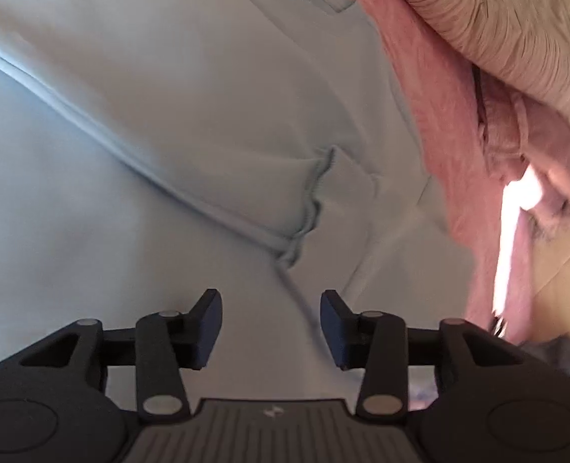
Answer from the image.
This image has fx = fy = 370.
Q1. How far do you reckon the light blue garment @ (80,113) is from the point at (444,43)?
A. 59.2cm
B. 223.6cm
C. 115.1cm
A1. A.

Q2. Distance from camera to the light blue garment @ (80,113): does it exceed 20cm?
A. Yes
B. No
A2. B.

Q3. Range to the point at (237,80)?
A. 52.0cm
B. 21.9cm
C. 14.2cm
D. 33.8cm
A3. B.

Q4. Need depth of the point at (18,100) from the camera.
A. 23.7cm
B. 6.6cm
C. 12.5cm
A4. C.

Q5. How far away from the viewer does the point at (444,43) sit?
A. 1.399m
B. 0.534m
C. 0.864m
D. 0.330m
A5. B.

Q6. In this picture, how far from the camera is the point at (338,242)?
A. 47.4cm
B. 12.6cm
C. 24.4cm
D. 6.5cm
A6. C.

